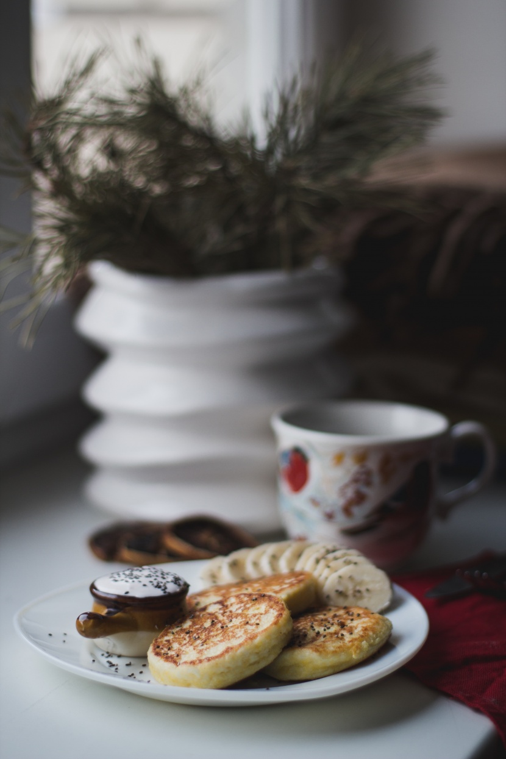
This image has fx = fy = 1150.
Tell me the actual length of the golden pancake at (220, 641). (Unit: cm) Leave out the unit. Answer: 6.8
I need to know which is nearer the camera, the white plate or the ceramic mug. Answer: white plate
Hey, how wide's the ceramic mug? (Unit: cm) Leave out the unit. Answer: 12.8
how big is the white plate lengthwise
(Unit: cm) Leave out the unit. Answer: 18.5
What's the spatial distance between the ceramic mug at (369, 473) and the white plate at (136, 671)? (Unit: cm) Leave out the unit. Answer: 19.6
